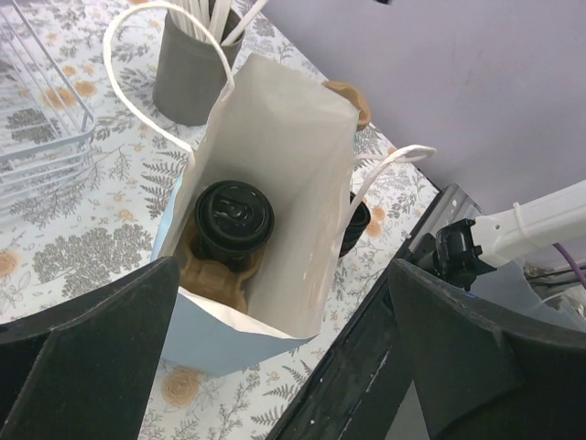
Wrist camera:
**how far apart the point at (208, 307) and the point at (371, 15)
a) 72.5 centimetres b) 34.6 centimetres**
a

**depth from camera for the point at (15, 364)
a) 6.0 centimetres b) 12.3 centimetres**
a

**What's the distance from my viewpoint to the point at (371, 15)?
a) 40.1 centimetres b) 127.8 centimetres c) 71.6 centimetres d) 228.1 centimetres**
c

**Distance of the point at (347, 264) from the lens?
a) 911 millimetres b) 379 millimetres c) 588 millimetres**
c

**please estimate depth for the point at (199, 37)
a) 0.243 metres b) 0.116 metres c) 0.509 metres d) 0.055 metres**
c

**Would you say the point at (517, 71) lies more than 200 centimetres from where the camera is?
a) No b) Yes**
a

